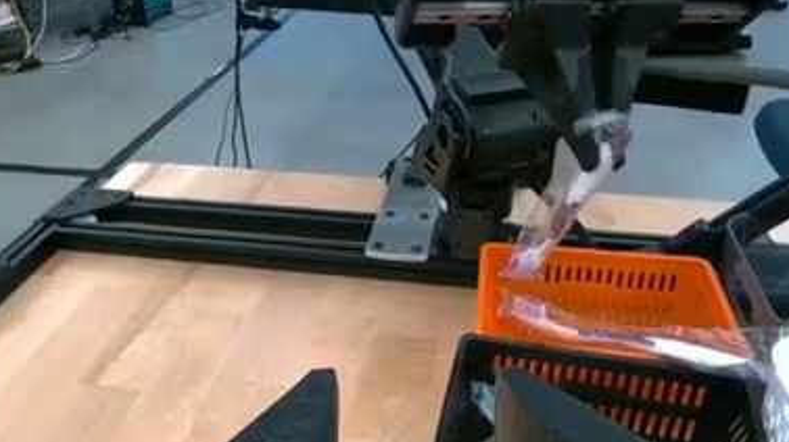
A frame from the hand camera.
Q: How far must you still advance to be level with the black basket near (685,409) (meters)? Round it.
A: About 0.22 m.
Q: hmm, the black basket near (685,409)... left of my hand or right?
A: Right.
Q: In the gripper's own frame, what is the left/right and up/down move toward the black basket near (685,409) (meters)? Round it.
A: 0.17 m right, 0.14 m down.
